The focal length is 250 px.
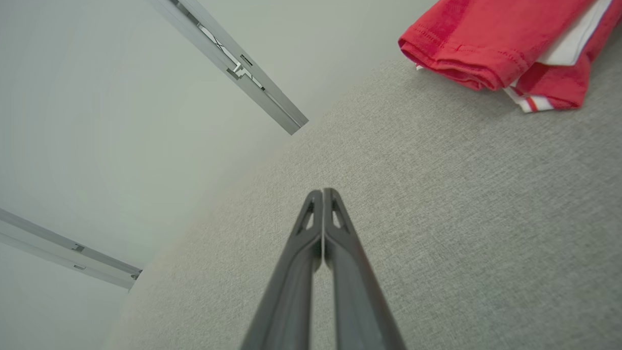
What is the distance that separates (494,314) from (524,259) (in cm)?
3.3

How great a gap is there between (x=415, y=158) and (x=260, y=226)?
0.660 feet

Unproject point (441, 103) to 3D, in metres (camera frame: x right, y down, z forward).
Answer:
(0.121, -0.066, 0.231)

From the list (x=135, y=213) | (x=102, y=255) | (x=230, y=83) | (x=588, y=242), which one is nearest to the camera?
(x=588, y=242)

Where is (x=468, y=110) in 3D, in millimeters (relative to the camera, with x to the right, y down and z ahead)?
(131, -53, 206)

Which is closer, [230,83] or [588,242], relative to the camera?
[588,242]

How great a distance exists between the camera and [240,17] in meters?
0.590

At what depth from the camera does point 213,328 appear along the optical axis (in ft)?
0.864

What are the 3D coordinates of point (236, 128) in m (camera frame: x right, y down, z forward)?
(-0.226, -0.141, 0.757)

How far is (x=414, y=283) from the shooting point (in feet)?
0.522

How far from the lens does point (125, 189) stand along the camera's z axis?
867 mm

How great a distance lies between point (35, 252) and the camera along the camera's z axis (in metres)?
0.907

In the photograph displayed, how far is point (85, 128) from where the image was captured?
2.379ft

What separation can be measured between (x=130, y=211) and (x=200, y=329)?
2.794 feet

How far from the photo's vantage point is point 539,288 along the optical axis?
119 millimetres

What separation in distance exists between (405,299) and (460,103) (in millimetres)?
169

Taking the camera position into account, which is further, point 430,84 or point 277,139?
point 277,139

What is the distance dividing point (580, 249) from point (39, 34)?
3.249 ft

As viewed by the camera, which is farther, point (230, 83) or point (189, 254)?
point (230, 83)

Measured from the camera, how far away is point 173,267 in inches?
17.59

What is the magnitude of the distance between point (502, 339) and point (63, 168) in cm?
114.1

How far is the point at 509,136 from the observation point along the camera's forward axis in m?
0.170

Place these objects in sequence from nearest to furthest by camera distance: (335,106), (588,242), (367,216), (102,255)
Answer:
1. (588,242)
2. (367,216)
3. (335,106)
4. (102,255)
